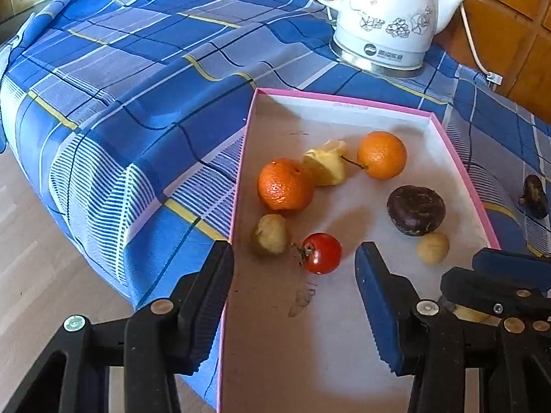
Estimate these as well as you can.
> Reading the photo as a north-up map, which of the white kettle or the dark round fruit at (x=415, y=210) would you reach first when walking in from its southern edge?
the dark round fruit
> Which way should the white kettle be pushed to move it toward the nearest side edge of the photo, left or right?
right
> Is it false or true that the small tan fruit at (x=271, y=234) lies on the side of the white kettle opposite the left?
false
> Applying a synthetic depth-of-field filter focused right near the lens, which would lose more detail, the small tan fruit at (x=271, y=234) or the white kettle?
the white kettle
